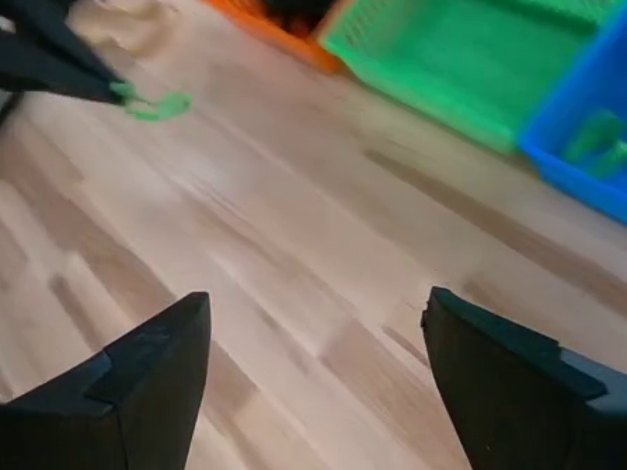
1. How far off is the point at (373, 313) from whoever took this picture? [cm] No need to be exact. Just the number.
31
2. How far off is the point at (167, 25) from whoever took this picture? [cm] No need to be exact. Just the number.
46
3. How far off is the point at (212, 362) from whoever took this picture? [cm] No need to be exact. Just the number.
34
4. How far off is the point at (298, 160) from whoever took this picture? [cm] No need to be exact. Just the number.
36
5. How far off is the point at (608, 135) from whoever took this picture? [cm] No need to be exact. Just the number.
28
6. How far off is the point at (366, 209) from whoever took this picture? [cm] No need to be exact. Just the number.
33
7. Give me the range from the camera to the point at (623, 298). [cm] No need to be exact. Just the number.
26
